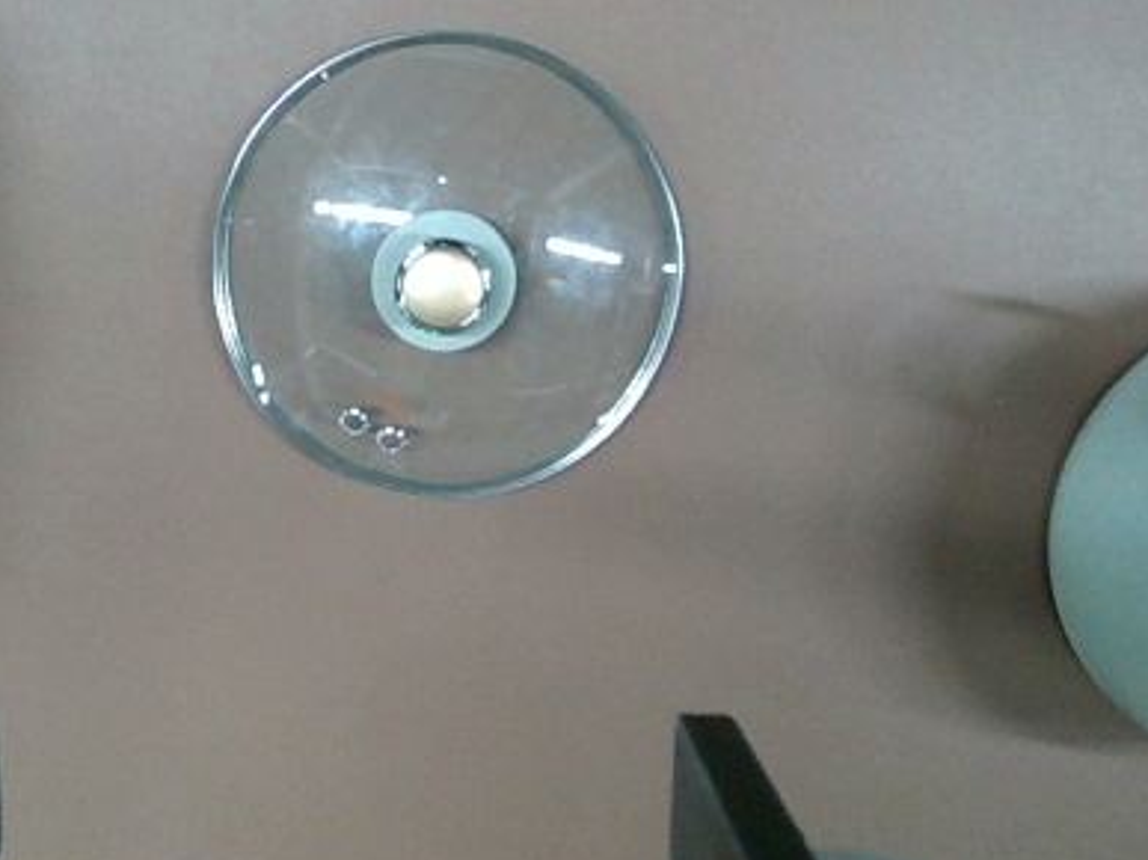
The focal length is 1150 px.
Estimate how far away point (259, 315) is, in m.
0.60
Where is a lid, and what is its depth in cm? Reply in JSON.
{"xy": [449, 262], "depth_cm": 53.5}
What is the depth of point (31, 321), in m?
0.61
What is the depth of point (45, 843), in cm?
66.0
